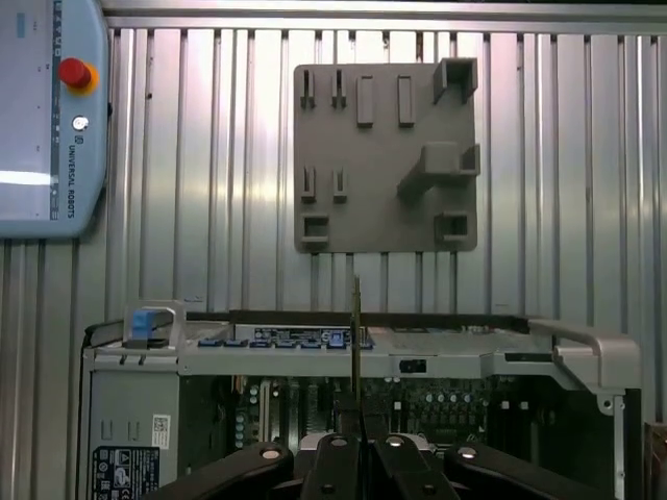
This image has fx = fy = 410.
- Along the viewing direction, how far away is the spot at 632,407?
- 29.9 cm.
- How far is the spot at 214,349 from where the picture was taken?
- 31.2 cm.
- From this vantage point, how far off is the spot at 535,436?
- 44.2 cm.
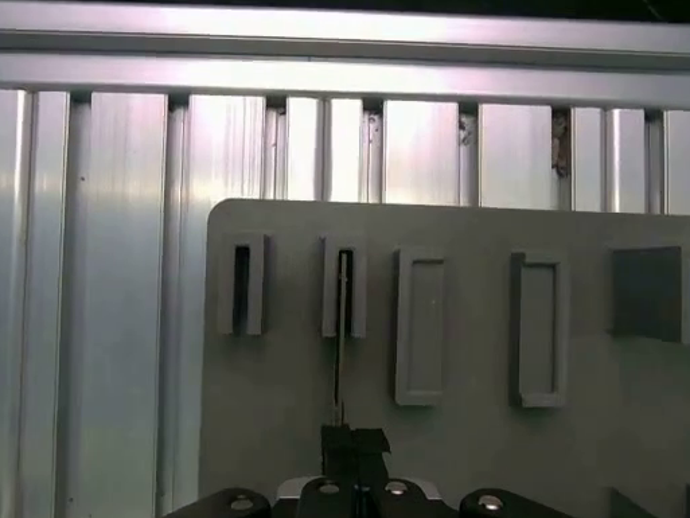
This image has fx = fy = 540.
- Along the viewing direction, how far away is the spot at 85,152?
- 21.1 cm.
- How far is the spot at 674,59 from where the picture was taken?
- 23.2 cm.
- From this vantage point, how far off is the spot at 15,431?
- 20.4 cm.
